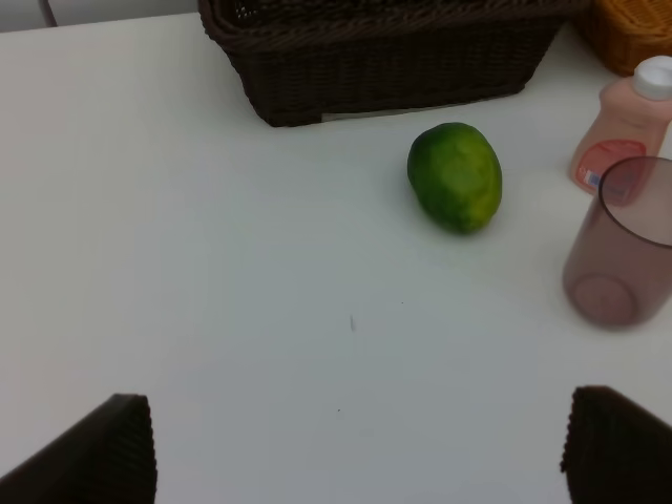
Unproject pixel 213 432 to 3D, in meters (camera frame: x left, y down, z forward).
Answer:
(0.075, 0.103, 0.375)

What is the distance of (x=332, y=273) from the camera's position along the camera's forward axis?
0.447 meters

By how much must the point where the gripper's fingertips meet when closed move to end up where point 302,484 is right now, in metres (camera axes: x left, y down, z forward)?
(0.025, 0.098, 0.234)

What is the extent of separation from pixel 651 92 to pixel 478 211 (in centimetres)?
13.0

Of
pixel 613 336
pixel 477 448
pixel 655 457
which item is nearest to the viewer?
pixel 655 457

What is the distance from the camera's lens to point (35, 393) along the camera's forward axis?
386 millimetres

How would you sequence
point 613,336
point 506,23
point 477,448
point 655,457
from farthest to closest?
point 506,23
point 613,336
point 477,448
point 655,457

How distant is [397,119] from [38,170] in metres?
0.291

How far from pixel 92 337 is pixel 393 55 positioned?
11.58 inches

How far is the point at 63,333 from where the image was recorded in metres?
0.411

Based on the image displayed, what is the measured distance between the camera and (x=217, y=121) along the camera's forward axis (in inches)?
21.17

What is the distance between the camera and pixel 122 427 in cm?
10.6

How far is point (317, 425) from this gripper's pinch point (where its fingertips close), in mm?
266

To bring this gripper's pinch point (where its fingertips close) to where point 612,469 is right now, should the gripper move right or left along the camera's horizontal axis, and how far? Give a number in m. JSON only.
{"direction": "right", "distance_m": 0.041}

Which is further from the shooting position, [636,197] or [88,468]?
[636,197]

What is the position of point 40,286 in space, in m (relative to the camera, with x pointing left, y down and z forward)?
(0.202, 0.020, 0.432)

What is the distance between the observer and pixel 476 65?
514 millimetres

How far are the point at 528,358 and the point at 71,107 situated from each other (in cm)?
41.7

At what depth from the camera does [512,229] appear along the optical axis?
1.562ft

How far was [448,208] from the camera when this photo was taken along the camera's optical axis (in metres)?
0.446

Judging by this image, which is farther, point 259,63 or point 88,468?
point 259,63

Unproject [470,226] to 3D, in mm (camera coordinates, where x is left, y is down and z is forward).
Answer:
(-91, -21, 449)

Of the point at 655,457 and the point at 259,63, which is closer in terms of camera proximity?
the point at 655,457

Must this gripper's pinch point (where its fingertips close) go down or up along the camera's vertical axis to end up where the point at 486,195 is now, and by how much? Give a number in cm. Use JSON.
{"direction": "up", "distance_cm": 7.2}

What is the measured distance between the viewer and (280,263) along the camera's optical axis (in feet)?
1.480

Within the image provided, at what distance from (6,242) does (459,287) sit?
1.048 feet

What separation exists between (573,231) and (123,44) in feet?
1.416
